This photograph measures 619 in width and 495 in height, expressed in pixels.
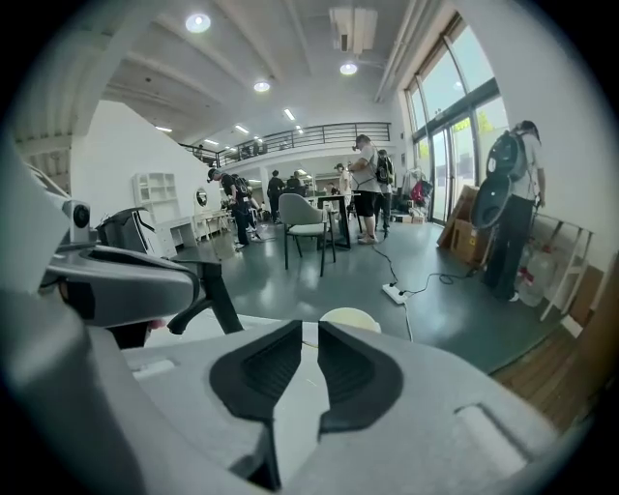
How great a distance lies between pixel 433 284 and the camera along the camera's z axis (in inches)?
41.05

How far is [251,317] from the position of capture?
0.31 meters

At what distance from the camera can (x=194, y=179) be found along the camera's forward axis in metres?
3.29

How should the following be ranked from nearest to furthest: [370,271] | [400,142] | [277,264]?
[370,271] → [277,264] → [400,142]

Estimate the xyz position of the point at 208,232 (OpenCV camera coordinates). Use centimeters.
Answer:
(-298.7, -48.0, 368.2)

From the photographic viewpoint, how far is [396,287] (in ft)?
3.62

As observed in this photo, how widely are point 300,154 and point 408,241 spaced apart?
5003 mm

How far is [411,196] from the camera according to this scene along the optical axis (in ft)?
11.03

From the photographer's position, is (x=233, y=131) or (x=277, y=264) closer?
(x=277, y=264)

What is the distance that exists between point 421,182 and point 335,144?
339.3cm

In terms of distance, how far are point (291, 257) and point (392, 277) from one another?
123.4cm

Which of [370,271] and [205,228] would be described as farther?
[205,228]

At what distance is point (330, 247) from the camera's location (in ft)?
7.13

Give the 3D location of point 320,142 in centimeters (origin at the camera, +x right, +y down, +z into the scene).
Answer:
(33.8, -417.7, 496.2)

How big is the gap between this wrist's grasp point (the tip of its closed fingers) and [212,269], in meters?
0.20

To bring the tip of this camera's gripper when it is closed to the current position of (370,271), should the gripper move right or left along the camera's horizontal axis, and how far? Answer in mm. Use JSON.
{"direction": "right", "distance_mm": 601}

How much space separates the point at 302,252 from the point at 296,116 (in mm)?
6003

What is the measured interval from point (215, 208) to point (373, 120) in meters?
6.67

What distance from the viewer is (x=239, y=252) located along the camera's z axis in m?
2.31

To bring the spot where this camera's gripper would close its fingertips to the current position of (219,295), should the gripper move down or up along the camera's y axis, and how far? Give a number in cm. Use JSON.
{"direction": "down", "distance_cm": 2.9}

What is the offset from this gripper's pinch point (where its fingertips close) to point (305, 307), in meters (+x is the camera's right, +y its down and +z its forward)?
(-0.042, 0.373, 0.903)

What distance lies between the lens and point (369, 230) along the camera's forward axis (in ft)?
7.19

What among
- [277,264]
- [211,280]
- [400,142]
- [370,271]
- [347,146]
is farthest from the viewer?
[347,146]

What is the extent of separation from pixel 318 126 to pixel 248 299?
632.5 centimetres

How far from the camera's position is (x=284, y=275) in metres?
1.50

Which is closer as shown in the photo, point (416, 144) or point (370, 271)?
point (370, 271)

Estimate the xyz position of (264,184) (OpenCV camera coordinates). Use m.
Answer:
(-1.953, -2.677, 5.555)
